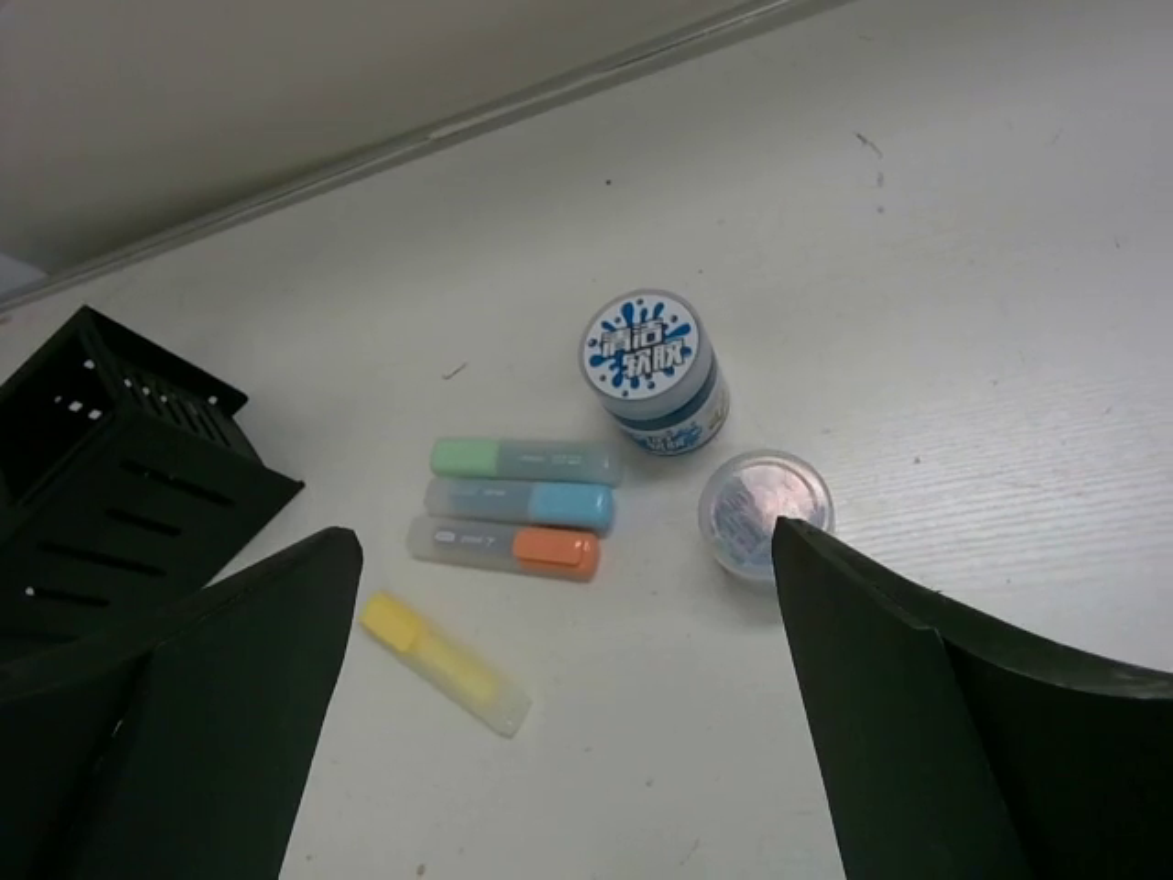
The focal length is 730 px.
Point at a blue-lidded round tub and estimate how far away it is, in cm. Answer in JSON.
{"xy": [653, 367], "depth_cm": 34.5}
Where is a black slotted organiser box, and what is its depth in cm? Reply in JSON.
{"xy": [114, 481], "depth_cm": 39.0}
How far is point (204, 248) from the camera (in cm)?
62.1
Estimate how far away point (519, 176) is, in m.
0.52
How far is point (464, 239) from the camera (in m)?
0.52
